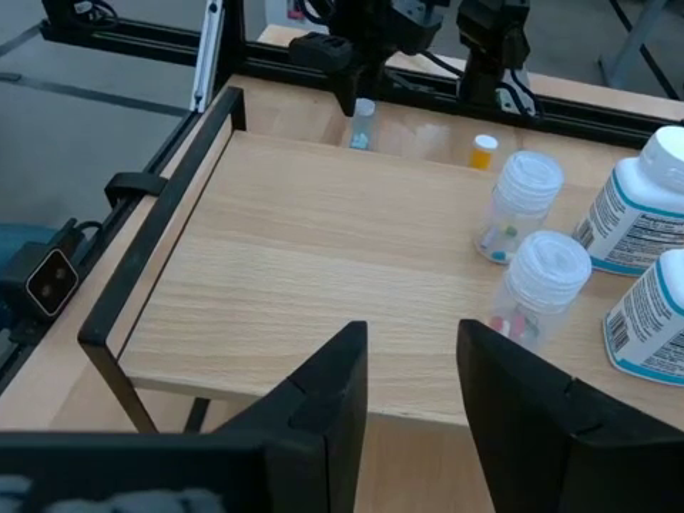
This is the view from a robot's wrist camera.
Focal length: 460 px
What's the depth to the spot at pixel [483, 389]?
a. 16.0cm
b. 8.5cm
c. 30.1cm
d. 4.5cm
b

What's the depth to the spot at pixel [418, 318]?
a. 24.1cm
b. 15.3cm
a

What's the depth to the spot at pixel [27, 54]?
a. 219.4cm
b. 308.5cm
a

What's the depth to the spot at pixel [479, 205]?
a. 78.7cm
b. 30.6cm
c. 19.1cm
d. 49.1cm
b

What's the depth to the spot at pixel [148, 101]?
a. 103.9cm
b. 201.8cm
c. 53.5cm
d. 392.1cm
b

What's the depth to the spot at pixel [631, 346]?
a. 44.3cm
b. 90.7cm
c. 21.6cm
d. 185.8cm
c

